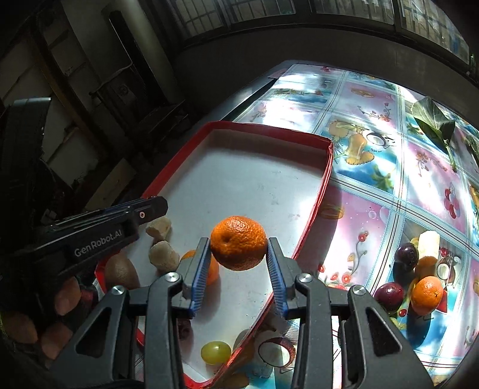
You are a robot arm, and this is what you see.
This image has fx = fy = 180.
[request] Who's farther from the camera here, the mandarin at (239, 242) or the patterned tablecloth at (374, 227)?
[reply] the patterned tablecloth
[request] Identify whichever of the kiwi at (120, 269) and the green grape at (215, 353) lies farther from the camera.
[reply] the kiwi
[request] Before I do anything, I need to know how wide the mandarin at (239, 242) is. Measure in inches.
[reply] 1.4 in
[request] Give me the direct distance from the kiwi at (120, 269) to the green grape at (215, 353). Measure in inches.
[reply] 5.2 in
